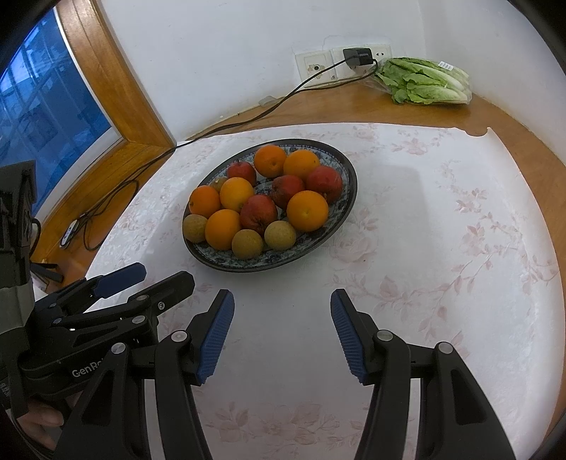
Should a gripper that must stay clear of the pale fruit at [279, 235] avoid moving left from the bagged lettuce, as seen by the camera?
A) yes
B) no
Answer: A
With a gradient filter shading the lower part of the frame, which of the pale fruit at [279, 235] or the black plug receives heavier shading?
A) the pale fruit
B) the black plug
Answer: A
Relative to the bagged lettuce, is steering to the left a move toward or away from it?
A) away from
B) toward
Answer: A
